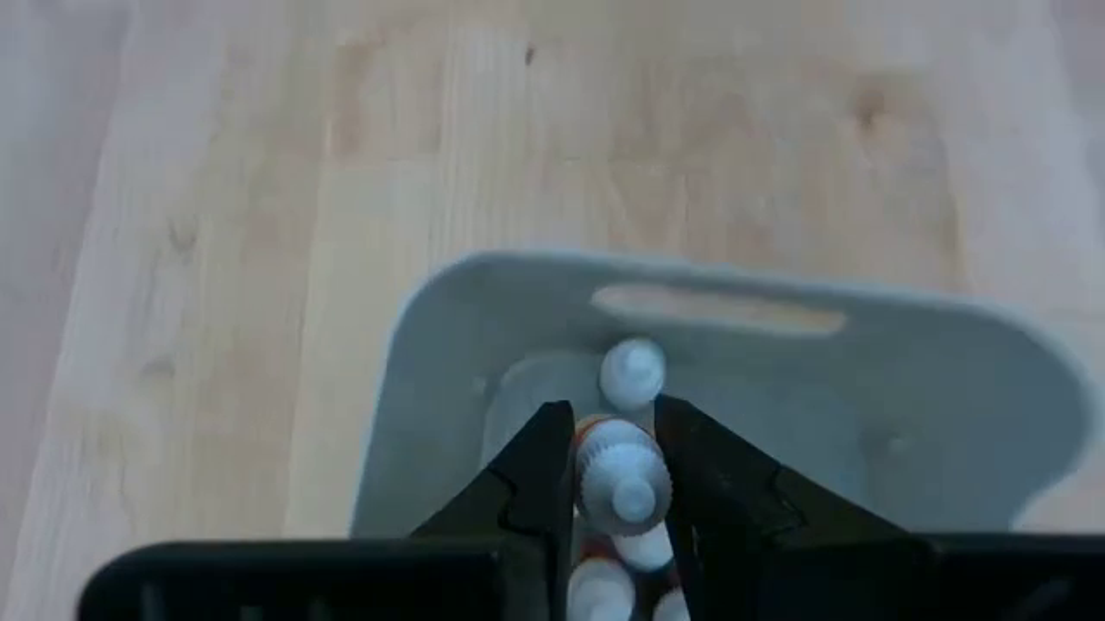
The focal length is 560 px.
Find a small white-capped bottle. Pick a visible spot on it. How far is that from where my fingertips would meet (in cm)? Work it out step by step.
Where the fingertips would meet: at (608, 414), depth ≈ 11.0 cm
Small white-capped bottle: at (634, 364), depth ≈ 16.1 cm
Ahead = object depth − fingertip depth = 16.1 − 11.0 = 5.1 cm
Right of the fingertips ≈ 1.2 cm
Down from the fingertips ≈ -0.5 cm
Distance = √(ahead² + right² + down²) = √(5.1² + 1.2² + (-0.5)²) = 5.3 cm
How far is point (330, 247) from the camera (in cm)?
20.5
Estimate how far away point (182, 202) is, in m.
0.214
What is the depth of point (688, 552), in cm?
8.3
